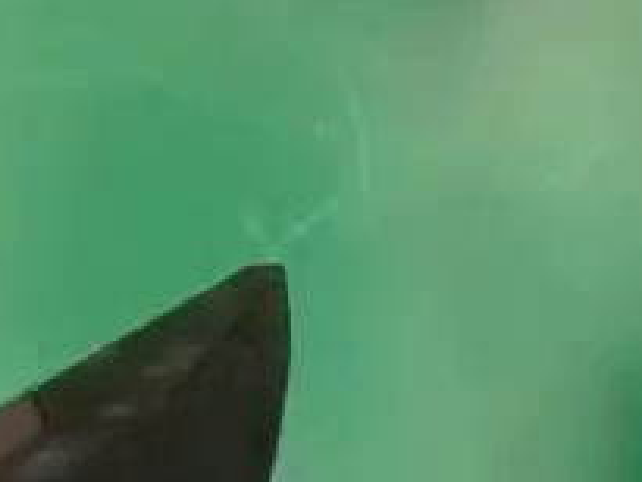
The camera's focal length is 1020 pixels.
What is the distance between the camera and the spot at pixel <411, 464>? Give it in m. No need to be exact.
Estimated at 0.18 metres.
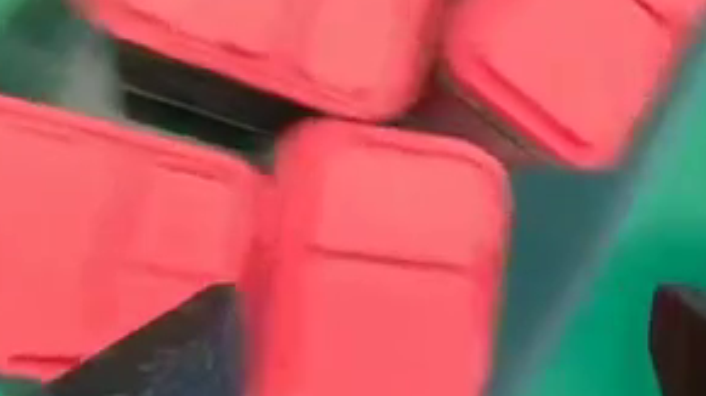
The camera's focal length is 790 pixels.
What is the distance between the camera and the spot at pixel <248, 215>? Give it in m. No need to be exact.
Estimated at 0.16 metres.
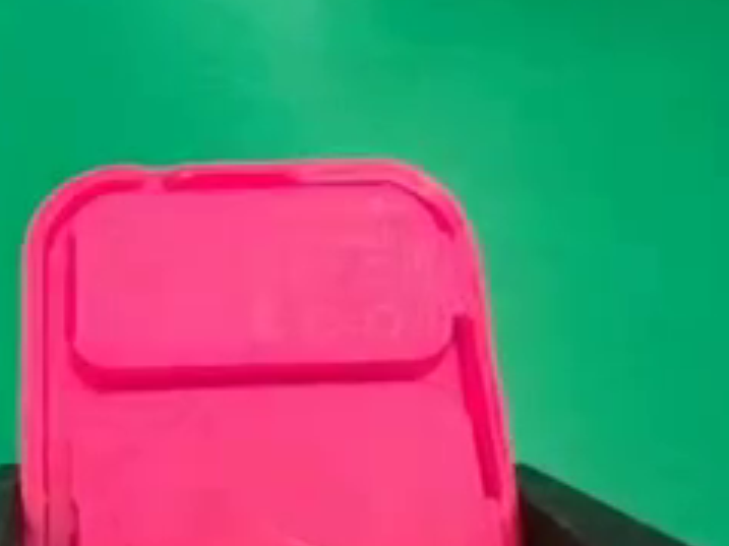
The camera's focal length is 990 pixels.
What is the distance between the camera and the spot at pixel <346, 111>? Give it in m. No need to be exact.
Estimated at 0.25 metres.
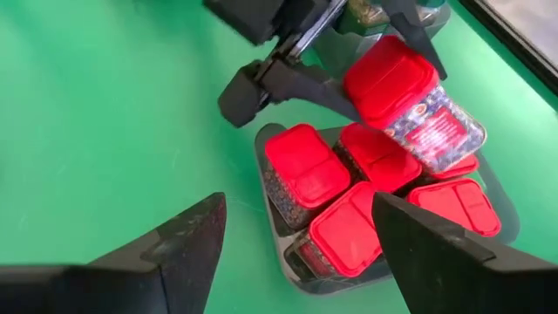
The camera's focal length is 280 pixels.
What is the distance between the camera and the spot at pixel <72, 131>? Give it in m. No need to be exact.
Estimated at 0.31 metres.
